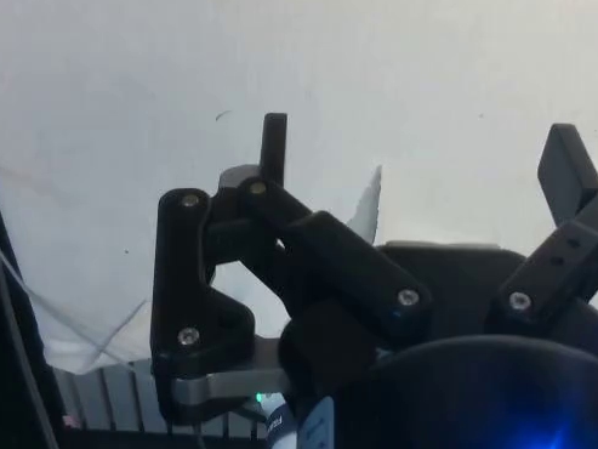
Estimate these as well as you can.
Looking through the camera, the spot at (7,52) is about 62.3 cm away.
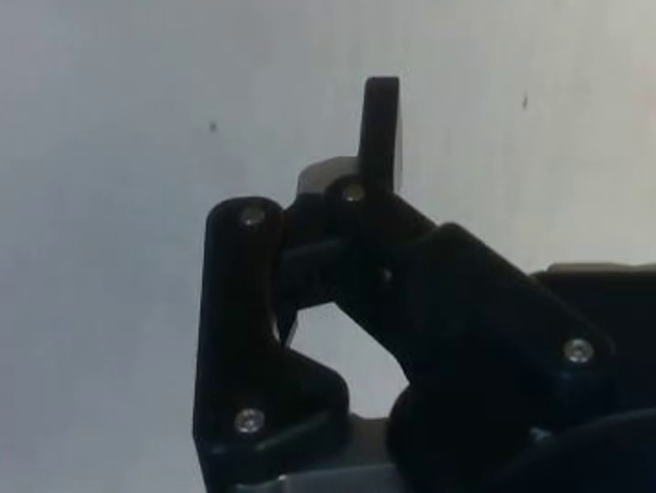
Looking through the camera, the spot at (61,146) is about 43.8 cm away.
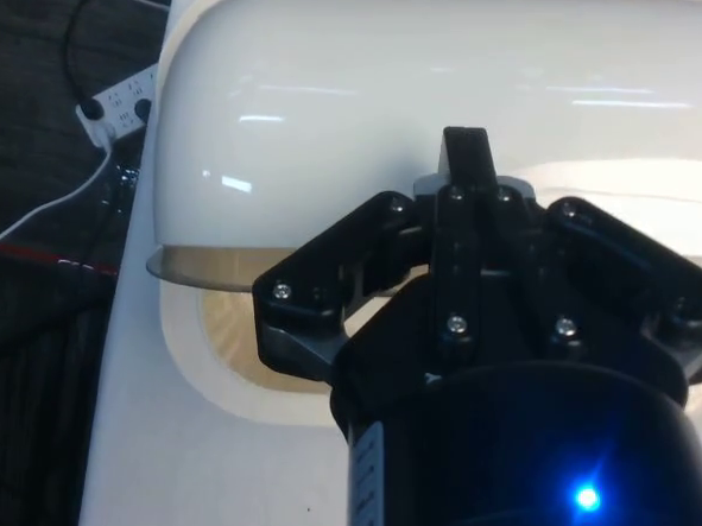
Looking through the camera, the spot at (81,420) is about 140.5 cm away.
